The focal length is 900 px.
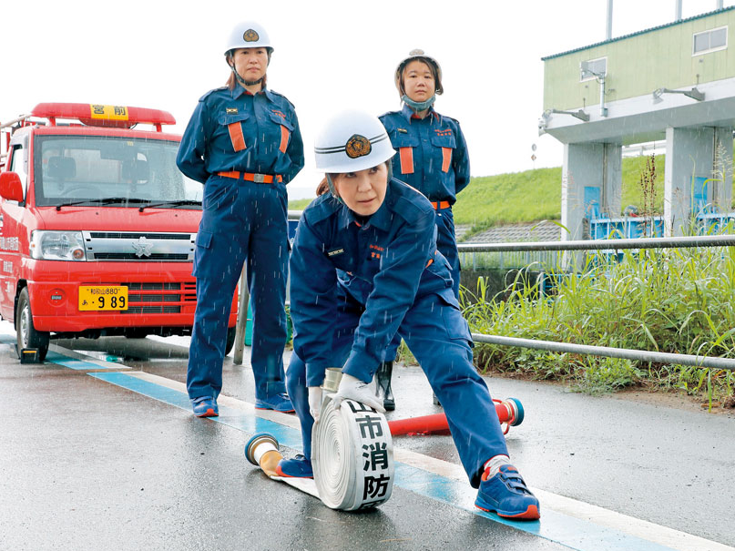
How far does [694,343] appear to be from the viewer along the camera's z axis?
18.6 feet

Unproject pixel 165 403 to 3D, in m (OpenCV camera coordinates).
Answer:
(-1.22, 0.78, 5.43)

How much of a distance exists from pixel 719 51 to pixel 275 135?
23094 mm

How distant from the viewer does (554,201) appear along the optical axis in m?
39.6

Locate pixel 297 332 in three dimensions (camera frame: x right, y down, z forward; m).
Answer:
(-0.26, 0.21, 3.37)

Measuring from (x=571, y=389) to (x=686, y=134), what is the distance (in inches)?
922

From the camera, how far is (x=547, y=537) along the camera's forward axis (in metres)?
2.86

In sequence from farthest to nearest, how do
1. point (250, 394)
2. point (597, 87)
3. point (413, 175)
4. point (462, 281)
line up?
point (597, 87), point (462, 281), point (250, 394), point (413, 175)

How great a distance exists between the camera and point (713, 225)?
636cm

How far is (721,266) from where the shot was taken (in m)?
5.96

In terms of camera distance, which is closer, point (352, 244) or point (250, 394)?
point (352, 244)

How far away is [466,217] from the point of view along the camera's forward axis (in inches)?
1636

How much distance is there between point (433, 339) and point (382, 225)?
458 millimetres

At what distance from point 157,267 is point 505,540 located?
16.8ft

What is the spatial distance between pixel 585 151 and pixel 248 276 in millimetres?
27134

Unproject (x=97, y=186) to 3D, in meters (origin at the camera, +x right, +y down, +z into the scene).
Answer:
(-2.35, -0.78, 7.78)

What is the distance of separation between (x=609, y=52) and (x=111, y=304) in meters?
24.7

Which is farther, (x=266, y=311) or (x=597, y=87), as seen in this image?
(x=597, y=87)

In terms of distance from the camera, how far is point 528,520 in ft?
9.94

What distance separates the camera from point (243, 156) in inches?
204

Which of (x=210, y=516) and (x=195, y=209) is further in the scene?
(x=195, y=209)

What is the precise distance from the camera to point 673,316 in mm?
5980

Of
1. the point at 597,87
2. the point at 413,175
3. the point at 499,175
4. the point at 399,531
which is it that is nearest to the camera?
the point at 399,531
